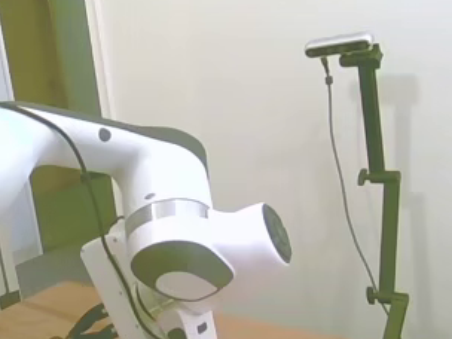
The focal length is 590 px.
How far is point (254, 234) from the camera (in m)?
0.587
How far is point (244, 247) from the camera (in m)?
0.585
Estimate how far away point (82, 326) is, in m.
0.780
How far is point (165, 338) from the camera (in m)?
0.687
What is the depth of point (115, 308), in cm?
73.5
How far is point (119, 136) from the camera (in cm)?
58.9
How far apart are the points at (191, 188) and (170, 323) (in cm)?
17.3
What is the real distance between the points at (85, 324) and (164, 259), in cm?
26.6
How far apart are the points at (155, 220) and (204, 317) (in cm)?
18.9
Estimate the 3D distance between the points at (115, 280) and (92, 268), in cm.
3.6
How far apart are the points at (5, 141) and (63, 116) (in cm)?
9.8
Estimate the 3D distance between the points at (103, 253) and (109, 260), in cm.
1.2
